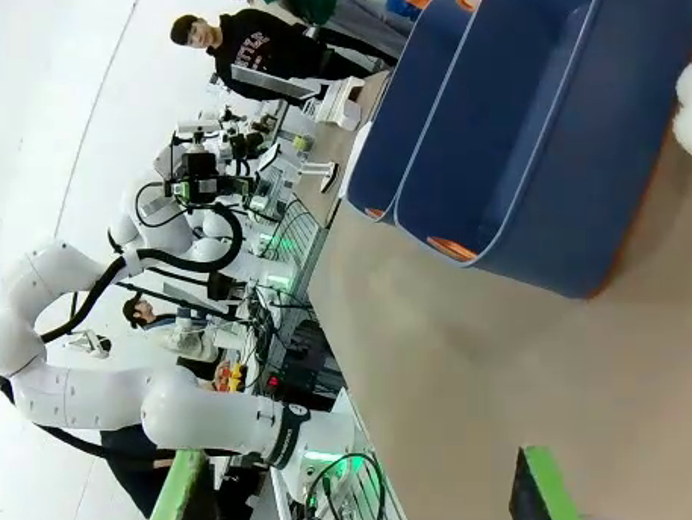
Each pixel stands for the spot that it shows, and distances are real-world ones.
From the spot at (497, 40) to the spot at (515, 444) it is 35.0 cm.
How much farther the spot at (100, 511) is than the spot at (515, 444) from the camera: 242.7 cm.
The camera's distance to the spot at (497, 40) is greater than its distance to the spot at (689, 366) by 21.7 cm.
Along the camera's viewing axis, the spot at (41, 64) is 421.7 cm out.
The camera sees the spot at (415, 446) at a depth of 49.4 cm.
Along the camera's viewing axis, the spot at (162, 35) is 465.9 cm out.
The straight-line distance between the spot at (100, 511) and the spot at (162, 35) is 405.3 cm.
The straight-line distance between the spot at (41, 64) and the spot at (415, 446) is 506.1 cm.
